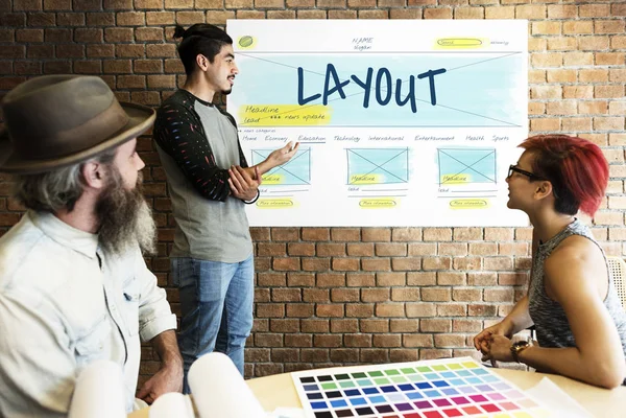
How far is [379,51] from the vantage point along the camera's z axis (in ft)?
9.07

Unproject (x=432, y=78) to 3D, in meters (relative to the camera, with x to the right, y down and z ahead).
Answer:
(0.71, -0.77, 2.78)

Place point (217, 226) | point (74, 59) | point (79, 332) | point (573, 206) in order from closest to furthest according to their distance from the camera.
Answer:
point (79, 332) < point (573, 206) < point (217, 226) < point (74, 59)

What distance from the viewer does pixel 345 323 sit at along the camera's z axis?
2824 mm

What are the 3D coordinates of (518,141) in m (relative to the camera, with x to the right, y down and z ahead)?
(1.22, -0.40, 2.79)

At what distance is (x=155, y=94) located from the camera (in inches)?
108

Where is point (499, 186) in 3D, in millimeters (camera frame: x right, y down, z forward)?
(1115, -134, 2797)

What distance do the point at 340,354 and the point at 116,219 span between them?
1948mm

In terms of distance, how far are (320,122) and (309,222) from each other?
0.59 metres

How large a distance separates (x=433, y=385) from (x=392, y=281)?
173cm

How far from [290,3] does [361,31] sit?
445mm

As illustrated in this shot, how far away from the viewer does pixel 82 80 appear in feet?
3.61

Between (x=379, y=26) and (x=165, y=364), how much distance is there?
2.21m

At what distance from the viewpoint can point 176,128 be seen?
6.56 ft

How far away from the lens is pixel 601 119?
109 inches

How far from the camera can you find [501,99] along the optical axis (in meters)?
2.78

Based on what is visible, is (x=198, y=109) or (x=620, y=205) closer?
(x=198, y=109)

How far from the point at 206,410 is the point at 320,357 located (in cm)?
215

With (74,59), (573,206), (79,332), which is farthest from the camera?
(74,59)

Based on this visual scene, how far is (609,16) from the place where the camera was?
275cm

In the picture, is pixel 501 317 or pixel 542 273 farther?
pixel 501 317

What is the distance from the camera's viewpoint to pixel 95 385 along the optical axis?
79 centimetres

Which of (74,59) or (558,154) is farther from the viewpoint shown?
(74,59)
